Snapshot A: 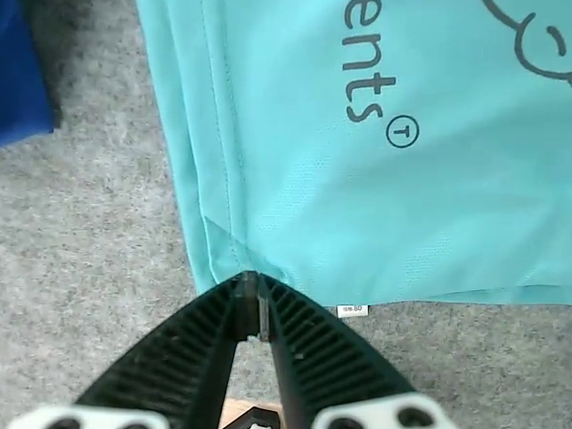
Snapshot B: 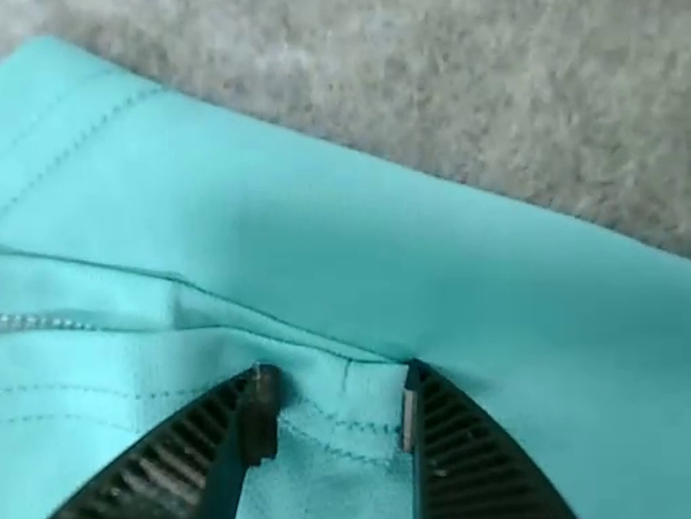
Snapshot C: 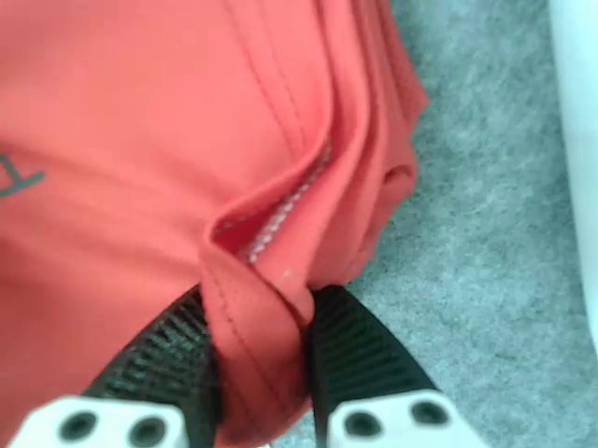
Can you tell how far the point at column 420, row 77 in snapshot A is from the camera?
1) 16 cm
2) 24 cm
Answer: 1)
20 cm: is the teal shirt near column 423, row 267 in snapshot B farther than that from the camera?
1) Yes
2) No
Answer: 2)
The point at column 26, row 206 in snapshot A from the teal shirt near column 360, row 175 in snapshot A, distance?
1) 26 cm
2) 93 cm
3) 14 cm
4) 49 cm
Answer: 3)
